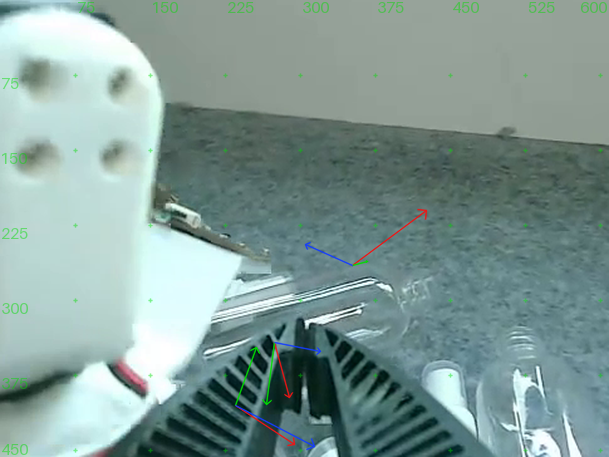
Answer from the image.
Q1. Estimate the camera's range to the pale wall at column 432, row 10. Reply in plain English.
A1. The depth of the pale wall at column 432, row 10 is 39.3 cm.

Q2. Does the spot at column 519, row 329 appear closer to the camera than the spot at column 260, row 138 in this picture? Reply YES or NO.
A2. YES

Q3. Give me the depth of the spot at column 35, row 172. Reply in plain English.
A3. In this image, the depth of the spot at column 35, row 172 is roughly 7.9 cm.

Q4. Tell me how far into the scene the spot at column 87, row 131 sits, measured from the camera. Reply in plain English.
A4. By my estimate, the spot at column 87, row 131 is 7.9 cm from the camera.

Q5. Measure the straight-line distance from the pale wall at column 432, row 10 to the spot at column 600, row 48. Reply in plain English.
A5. The estimated distance from the spot at column 600, row 48 to the pale wall at column 432, row 10 is 11.7 cm.

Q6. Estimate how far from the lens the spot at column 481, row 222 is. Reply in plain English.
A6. By my estimate, the spot at column 481, row 222 is 33.8 cm from the camera.

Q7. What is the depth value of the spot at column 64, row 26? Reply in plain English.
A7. The camera depth at the spot at column 64, row 26 is 7.4 cm.

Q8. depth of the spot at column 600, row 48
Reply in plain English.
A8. The distance between the camera and the spot at column 600, row 48 comes out to 37.2 cm.

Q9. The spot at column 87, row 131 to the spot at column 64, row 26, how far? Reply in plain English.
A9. The direct distance between the spot at column 87, row 131 and the spot at column 64, row 26 works out to 1.3 cm.

